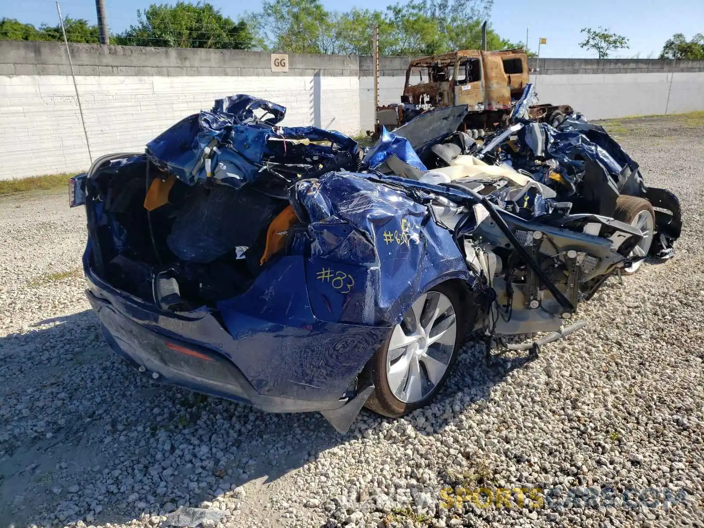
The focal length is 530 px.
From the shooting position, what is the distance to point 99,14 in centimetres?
1243

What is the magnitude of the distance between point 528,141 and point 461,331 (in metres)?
2.34

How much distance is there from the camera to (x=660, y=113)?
92.8ft

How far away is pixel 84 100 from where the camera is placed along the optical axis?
38.9 feet

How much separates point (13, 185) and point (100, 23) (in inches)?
173

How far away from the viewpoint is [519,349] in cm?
345

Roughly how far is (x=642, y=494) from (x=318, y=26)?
3298 cm

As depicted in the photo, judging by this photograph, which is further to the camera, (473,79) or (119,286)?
(473,79)

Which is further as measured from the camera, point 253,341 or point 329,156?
point 329,156

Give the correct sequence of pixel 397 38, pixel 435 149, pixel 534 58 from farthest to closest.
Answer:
1. pixel 397 38
2. pixel 534 58
3. pixel 435 149

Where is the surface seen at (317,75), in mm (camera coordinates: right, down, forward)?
(-1085, -5937, 16688)

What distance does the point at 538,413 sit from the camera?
3.07 metres

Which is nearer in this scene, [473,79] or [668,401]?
[668,401]

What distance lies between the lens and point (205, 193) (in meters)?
3.42

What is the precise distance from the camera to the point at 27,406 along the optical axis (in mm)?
3221

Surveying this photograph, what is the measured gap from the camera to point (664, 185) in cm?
905

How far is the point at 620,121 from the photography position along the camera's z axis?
24609mm

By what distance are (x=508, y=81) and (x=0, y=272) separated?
13267 millimetres

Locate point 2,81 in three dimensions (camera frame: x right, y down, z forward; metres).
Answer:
(-7.05, -3.68, 10.71)

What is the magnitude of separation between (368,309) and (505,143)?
3023mm

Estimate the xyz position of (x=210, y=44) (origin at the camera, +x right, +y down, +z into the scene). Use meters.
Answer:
(-5.29, -8.23, 19.94)

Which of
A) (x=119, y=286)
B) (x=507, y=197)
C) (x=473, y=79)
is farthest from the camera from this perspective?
(x=473, y=79)

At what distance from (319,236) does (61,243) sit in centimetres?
575
